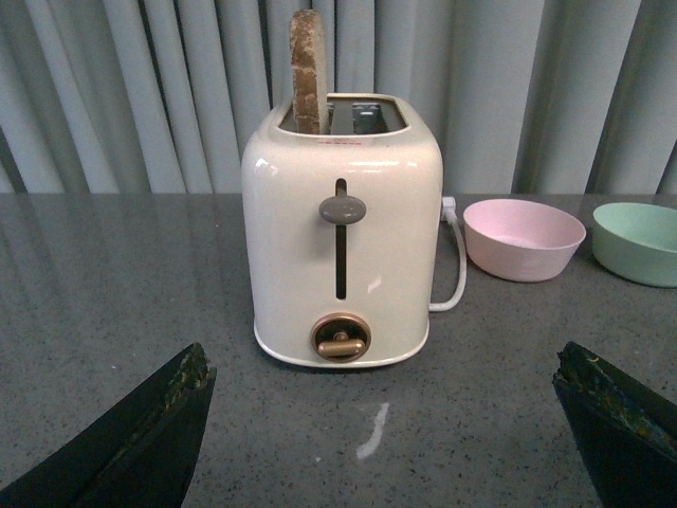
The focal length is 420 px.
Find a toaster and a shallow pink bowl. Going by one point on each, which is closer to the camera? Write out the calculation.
Toaster: pixel (342, 203), depth ≈ 21.5 cm
Shallow pink bowl: pixel (532, 237), depth ≈ 47.7 cm
Compare the depths: 21.5 < 47.7
Closer to the camera: toaster
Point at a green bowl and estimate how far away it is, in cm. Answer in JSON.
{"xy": [650, 261], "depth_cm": 39.2}
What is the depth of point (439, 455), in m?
0.25
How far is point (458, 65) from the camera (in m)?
0.56
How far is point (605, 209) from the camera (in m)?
0.47
